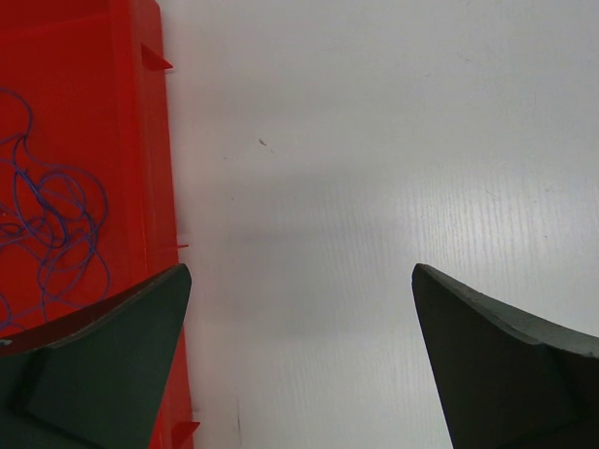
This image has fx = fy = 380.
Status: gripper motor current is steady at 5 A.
Input: Say the depth of the counter @ (379, 135). Answer in a sentence.
Output: The z-distance from the camera to the counter @ (379, 135) is 29.0 cm.
Input: Is the point at (123, 343) nearer the camera than the red tray @ (135, 107), or is it the reverse? Answer in a sentence.
Output: In the depth comparison of the point at (123, 343) and the red tray @ (135, 107), the closer one is the point at (123, 343).
Input: Distance of the point at (529, 262) from the lens? Answer in a sentence.
Output: The scene depth at the point at (529, 262) is 27.2 cm.
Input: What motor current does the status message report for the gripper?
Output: 5 A
Input: which one closer to camera, the point at (81, 320) or the point at (75, 79)? Answer in a sentence.
Output: Of the point at (81, 320) and the point at (75, 79), the camera is closer to the point at (81, 320).
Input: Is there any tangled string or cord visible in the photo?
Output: Yes, there is.
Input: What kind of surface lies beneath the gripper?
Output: It is a smooth, pale surface with a slight sheen.
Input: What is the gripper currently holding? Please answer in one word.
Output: Nothing
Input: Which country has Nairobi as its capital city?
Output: Kenya
